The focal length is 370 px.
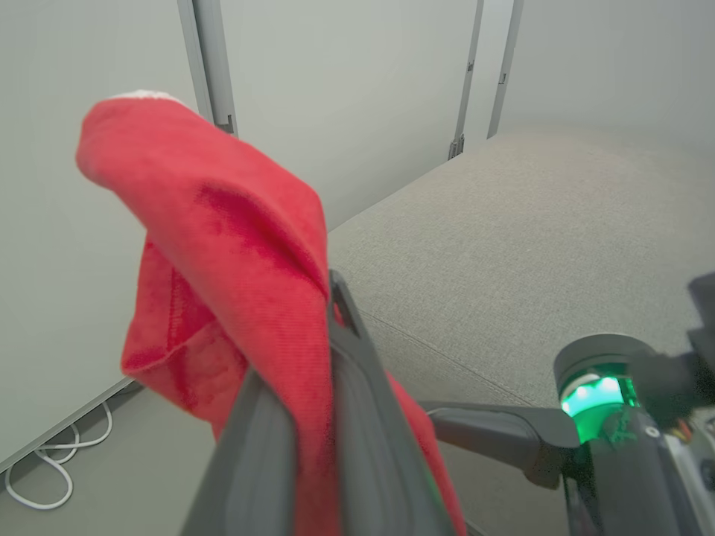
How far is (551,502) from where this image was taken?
0.364 m

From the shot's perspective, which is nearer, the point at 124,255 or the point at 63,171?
the point at 63,171

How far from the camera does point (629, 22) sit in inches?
38.60

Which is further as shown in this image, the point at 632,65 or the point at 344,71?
the point at 632,65

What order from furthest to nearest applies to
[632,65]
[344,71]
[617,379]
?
[632,65] > [344,71] > [617,379]

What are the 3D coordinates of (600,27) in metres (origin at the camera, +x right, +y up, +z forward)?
(0.683, 0.677, 1.028)

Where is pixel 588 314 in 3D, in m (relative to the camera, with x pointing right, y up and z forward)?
(0.257, -0.052, 0.427)

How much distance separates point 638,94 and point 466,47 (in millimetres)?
538

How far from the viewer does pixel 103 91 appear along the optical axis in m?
0.475

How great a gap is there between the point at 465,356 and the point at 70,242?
1.901ft

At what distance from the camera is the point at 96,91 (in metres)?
0.470

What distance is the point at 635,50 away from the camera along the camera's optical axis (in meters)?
1.003

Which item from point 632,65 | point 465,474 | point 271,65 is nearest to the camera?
point 465,474

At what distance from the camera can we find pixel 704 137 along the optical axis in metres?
0.991

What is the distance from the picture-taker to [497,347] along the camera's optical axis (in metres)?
0.407

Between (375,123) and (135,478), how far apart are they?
3.250ft

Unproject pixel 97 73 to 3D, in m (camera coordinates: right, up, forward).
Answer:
(-0.365, 0.276, 0.463)

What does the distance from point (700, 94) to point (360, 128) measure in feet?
2.878

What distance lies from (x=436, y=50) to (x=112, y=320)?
1146 millimetres

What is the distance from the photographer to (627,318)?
0.426 m

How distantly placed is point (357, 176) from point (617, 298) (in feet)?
2.448

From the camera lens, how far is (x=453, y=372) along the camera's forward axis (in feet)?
1.332

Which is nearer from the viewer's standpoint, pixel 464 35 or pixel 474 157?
pixel 474 157
